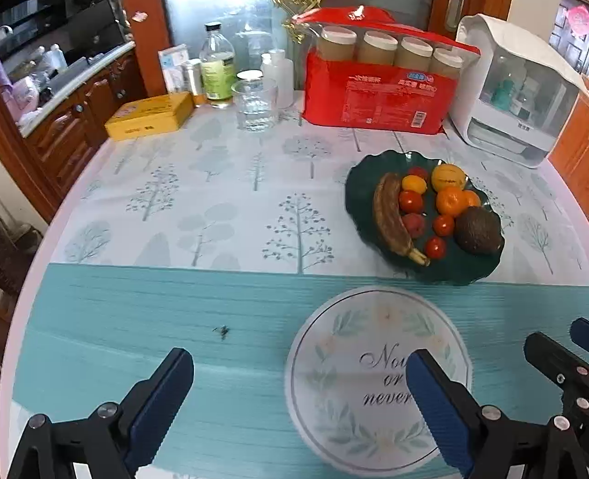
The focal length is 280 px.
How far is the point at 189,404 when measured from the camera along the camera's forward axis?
0.226m

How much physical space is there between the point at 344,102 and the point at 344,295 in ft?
1.110

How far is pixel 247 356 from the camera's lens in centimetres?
25.8

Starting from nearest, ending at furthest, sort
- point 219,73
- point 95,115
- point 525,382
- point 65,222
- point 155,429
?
point 155,429, point 525,382, point 65,222, point 219,73, point 95,115

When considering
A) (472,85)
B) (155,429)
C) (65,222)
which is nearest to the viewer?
(155,429)

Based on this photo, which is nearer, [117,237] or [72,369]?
[72,369]

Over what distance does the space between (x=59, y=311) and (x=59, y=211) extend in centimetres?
22.6

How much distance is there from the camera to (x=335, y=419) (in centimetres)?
22.1

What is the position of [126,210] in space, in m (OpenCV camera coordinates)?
(-0.258, -0.051, 0.381)

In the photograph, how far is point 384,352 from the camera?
0.260 meters

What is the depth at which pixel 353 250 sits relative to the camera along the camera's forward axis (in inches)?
13.18

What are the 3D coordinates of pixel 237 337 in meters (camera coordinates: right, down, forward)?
(-0.058, 0.098, 0.270)

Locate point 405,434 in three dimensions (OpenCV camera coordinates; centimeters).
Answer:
(10.8, 18.2, 20.8)

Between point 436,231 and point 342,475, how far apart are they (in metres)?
0.304

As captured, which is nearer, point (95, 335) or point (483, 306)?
point (95, 335)

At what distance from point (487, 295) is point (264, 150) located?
0.398 meters

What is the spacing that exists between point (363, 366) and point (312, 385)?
54mm

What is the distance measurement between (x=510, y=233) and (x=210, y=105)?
642 mm

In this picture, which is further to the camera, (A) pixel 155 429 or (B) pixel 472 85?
(B) pixel 472 85

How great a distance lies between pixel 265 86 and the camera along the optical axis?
1.641 feet

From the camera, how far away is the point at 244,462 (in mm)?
195

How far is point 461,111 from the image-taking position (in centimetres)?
47.6

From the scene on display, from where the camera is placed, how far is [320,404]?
0.231 metres
